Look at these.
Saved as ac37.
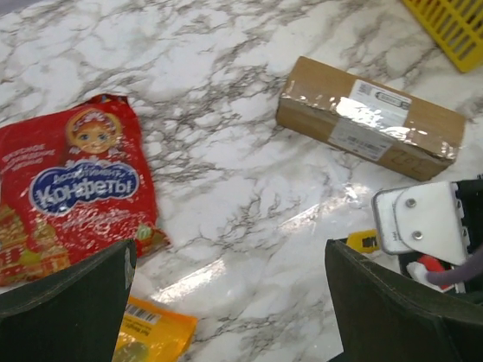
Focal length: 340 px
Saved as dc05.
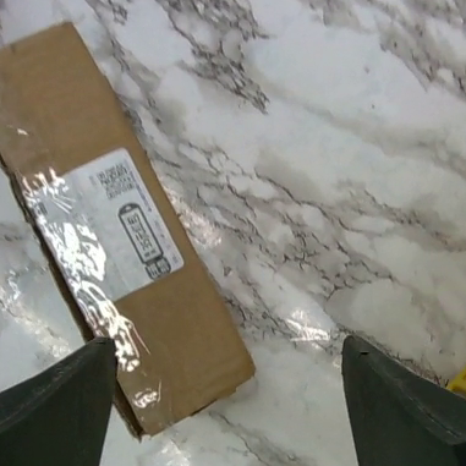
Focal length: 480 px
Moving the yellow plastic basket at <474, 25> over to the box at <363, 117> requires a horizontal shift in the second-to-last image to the left.
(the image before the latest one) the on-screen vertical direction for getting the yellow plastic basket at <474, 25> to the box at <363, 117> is down
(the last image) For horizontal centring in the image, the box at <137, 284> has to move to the right.
